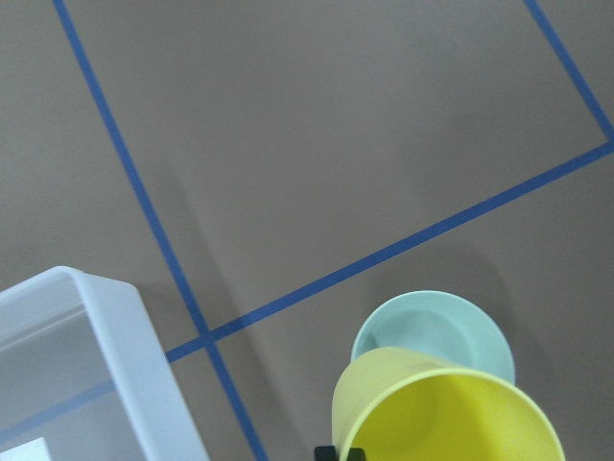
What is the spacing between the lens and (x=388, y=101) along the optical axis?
0.41m

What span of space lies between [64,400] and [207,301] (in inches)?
6.37

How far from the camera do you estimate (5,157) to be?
1.452 ft

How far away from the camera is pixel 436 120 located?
0.40 m

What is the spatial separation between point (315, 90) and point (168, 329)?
0.849ft

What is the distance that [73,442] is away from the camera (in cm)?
40.4

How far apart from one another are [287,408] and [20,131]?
1.229 ft

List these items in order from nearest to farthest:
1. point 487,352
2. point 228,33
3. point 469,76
point 487,352 < point 469,76 < point 228,33

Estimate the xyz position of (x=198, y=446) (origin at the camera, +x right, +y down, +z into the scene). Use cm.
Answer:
(-9.4, 18.3, 38.3)

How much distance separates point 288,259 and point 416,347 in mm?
134

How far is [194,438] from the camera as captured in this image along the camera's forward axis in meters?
0.38

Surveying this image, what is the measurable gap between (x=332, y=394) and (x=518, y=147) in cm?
27.0

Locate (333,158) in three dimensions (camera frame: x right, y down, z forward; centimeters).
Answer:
(2.4, -6.8, 40.9)

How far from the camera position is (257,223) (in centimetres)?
41.0

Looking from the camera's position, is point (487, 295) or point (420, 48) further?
point (420, 48)

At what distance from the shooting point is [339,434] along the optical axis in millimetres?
181

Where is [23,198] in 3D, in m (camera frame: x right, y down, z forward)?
(-0.278, -0.034, 0.436)

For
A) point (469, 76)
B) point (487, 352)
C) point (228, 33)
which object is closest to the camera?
point (487, 352)

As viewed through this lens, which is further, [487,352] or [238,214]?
[238,214]

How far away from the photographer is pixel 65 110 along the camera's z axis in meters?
0.44

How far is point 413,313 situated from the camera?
0.38 metres

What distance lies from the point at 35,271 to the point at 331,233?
28.5 centimetres

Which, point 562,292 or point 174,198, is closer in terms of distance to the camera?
point 562,292
